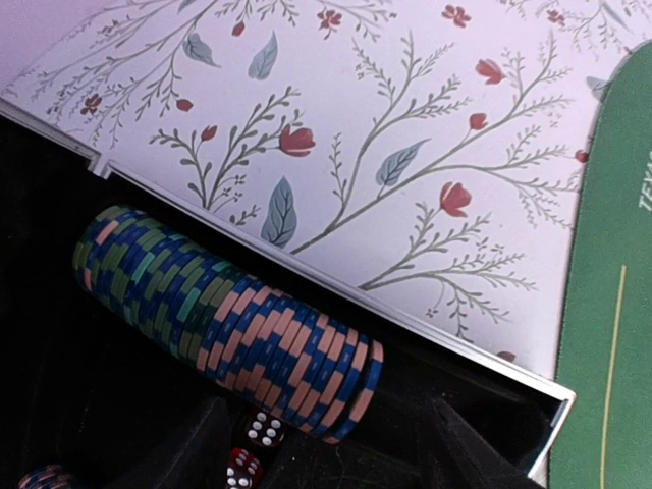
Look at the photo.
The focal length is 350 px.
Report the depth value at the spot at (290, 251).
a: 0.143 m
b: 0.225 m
a: 0.143 m
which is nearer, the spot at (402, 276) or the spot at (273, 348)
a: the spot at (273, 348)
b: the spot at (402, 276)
a: the spot at (273, 348)
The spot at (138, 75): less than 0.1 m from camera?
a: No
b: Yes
a: No
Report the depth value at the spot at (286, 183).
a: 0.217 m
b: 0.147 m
b: 0.147 m
